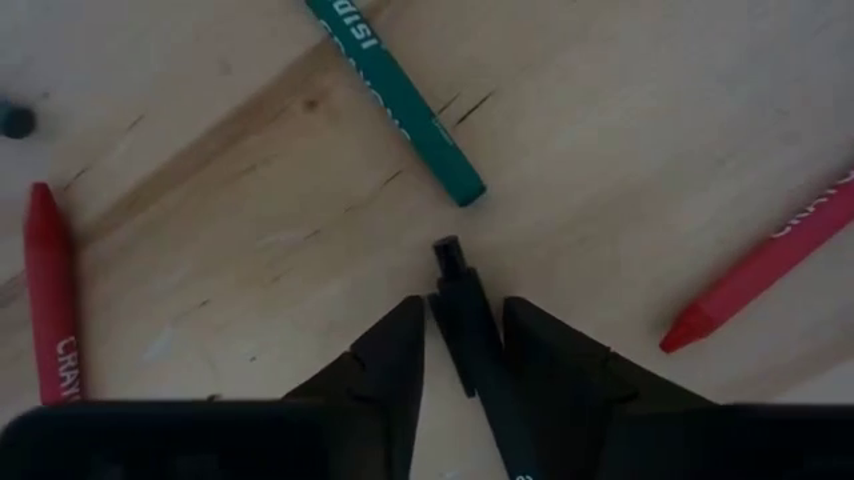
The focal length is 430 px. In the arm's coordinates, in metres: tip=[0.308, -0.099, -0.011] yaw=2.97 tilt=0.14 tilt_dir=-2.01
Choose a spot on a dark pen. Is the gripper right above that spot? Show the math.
Dark pen: pixel (459, 339)
Going straight down, the gripper lands at: (469, 319)
Gap right in the image ≈ -0.002 m
Gap up in the image ≈ -0.004 m
Image right, in the arm's axes = (cos(yaw), sin(yaw)) = (cos(2.97), sin(2.97)) = (-0.985, 0.171)
Image up, in the arm's axes = (-sin(yaw), cos(yaw)) = (-0.171, -0.985)
Move = gap right · image right + gap up · image up = -0.002 · (-0.985, 0.171) + (-0.004) · (-0.171, -0.985) = (0.003, 0.004) m
Goal = tip + move = (0.308, -0.099) + (0.003, 0.004) = (0.311, -0.095) m
Distance to move = √(0.003² + 0.004²) = 0.005 m
Lined up (within 0.02 m)? 0.005 < 0.02, so yes
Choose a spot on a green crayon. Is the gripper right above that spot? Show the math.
Green crayon: pixel (399, 99)
Going straight down, the gripper lands at: (469, 319)
Gap right in the image ≈ -0.016 m
Gap up in the image ≈ 0.053 m
Image right, in the arm's axes = (cos(yaw), sin(yaw)) = (cos(2.97), sin(2.97)) = (-0.985, 0.171)
Image up, in the arm's axes = (-sin(yaw), cos(yaw)) = (-0.171, -0.985)
Move = gap right · image right + gap up · image up = -0.016 · (-0.985, 0.171) + 0.053 · (-0.171, -0.985) = (0.007, -0.055) m
Goal = tip + move = (0.308, -0.099) + (0.007, -0.055) = (0.315, -0.154) m
Distance to move = √(0.007² + (-0.055)²) = 0.055 m
Lined up (within 0.02 m)? 0.055 ≥ 0.02, so no
